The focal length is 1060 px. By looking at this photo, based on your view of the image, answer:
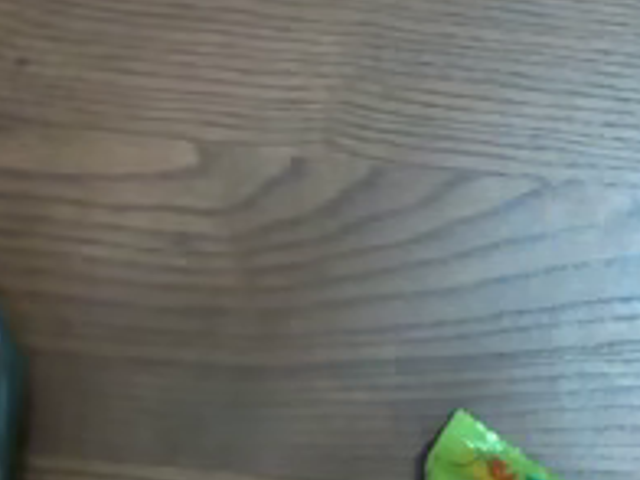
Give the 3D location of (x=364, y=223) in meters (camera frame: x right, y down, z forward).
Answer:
(0.018, -0.006, 0.411)

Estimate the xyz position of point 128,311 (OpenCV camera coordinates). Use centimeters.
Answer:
(-7.0, 2.8, 42.1)

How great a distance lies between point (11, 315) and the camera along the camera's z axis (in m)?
0.427

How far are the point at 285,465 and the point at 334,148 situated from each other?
122 millimetres

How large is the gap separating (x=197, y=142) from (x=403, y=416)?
0.131 m

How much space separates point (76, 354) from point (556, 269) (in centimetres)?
18.6

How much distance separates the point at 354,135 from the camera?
41.4 cm

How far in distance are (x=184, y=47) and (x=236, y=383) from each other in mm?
130

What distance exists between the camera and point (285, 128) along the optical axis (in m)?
0.418

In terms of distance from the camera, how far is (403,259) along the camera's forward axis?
1.338 ft

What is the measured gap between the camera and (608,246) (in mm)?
397

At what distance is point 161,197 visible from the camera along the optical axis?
1.386 feet

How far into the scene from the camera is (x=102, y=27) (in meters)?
0.430

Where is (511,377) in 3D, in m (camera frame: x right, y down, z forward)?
(0.073, 0.053, 0.399)

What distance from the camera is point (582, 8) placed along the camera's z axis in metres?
0.405

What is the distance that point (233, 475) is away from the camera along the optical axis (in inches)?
16.18
